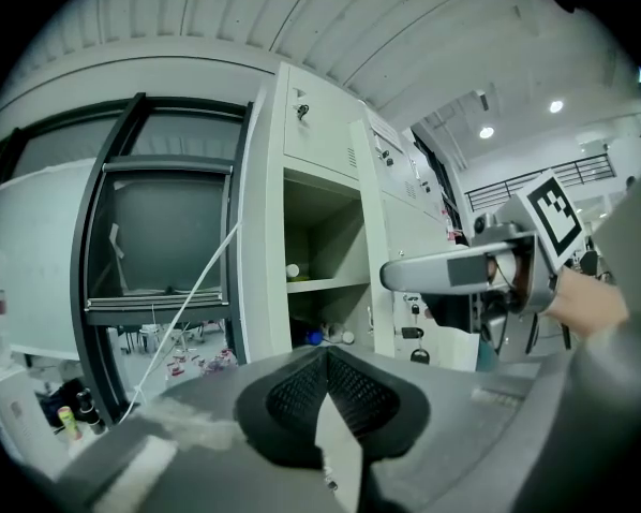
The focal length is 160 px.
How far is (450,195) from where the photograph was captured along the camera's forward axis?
4.121 meters

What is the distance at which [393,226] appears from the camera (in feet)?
1.407

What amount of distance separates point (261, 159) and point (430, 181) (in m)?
0.862

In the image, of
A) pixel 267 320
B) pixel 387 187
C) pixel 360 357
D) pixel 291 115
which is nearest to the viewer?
pixel 360 357

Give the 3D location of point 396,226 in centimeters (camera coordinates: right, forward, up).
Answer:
(21.6, 43.6, 8.6)

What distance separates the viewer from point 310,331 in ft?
1.567

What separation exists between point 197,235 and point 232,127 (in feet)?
3.084

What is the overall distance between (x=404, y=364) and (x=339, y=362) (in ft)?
0.126

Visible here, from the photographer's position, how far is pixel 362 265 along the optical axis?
46.1cm

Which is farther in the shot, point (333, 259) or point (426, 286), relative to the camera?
point (333, 259)

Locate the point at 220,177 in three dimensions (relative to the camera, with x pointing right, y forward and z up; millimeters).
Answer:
(-617, 861, 493)

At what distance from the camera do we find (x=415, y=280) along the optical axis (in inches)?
4.07

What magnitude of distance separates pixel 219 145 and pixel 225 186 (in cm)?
43.5

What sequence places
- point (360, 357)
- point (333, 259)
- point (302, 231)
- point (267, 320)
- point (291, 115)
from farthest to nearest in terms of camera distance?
point (302, 231) → point (333, 259) → point (291, 115) → point (267, 320) → point (360, 357)

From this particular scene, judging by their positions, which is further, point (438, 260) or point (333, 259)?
point (333, 259)

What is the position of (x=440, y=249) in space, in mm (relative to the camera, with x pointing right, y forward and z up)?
(537, 633, 36)

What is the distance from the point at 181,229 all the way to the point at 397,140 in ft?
3.879

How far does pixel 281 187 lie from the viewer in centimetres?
26.4

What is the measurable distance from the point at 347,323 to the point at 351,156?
1.629ft

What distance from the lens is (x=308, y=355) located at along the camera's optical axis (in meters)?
0.087

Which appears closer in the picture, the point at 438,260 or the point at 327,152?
the point at 438,260

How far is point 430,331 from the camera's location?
0.482 meters

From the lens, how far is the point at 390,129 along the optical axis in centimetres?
58.4
